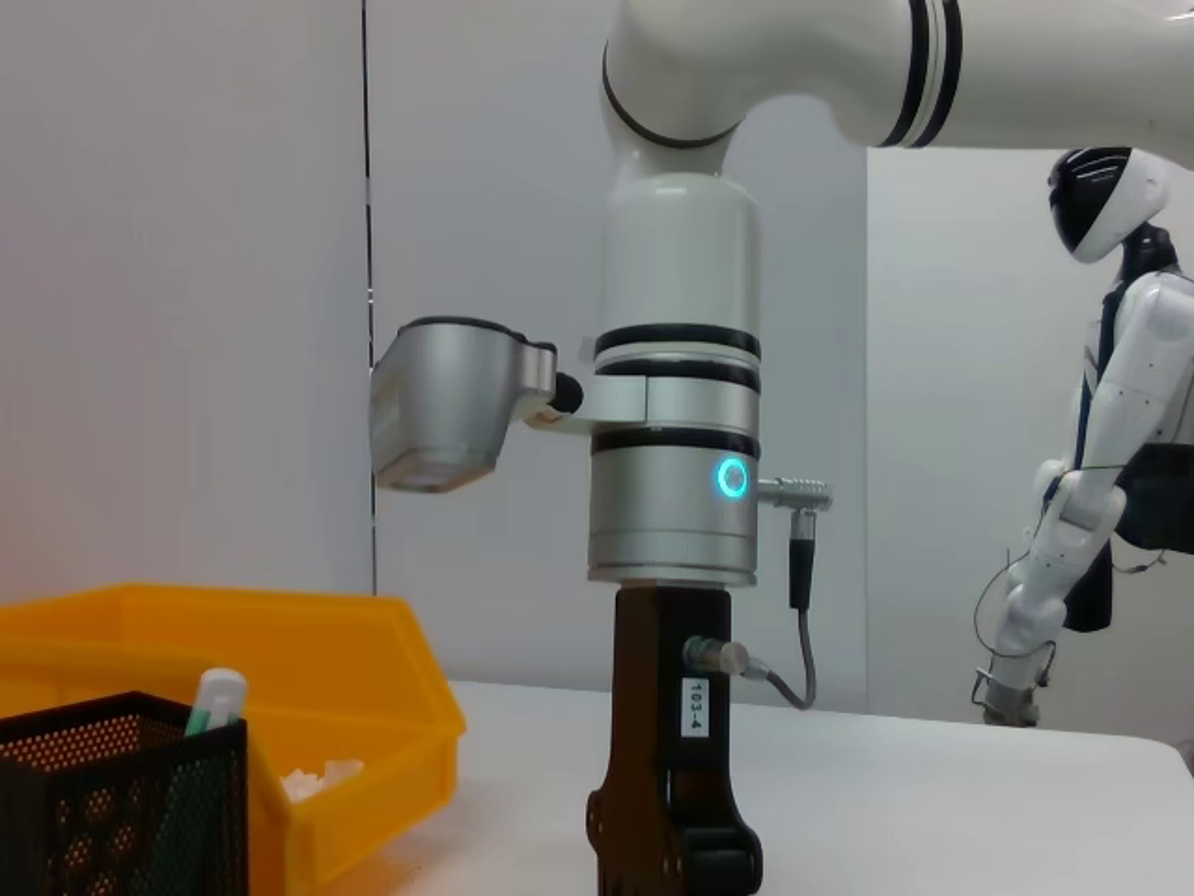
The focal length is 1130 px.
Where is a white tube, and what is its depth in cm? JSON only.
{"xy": [217, 697], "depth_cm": 38.6}
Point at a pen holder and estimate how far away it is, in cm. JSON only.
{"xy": [112, 805], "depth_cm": 35.3}
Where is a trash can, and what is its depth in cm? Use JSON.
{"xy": [282, 693], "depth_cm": 59.1}
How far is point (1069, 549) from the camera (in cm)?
178.1
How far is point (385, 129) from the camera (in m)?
0.911
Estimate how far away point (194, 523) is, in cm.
73.3
